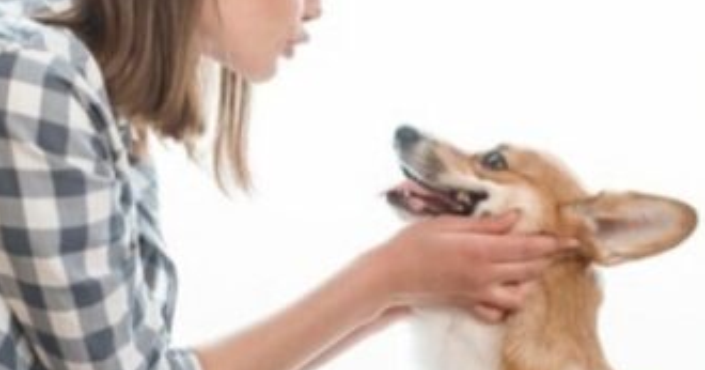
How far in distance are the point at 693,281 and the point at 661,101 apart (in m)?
0.21

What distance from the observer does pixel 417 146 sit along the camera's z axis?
1586mm

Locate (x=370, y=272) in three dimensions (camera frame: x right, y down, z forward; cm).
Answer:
(2, 8, 150)

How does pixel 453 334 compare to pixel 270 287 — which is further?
pixel 270 287

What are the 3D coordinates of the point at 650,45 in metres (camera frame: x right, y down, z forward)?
(0.35, -0.16, 2.03)

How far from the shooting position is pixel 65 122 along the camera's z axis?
1.31 metres

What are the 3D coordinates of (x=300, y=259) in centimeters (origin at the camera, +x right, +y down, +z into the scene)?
(-6, 9, 207)

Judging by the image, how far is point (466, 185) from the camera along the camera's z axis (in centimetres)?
157

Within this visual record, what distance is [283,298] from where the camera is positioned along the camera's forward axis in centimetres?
208

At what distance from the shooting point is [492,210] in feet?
5.11

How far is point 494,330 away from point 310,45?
610 millimetres

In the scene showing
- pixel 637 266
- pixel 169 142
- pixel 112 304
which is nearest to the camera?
pixel 112 304

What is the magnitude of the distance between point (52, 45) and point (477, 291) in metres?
0.43

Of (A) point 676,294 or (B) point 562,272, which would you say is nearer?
(B) point 562,272

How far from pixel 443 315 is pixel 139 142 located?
314mm

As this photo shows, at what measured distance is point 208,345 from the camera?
1.50 meters

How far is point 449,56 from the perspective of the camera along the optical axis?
2043 millimetres

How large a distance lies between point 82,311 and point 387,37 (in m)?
0.81

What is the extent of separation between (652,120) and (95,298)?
0.90 metres

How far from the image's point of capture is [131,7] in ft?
4.74

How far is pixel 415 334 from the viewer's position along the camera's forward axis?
5.16 ft

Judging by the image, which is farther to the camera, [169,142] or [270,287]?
[270,287]

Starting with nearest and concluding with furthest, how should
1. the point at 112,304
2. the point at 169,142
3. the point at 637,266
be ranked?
the point at 112,304 < the point at 169,142 < the point at 637,266
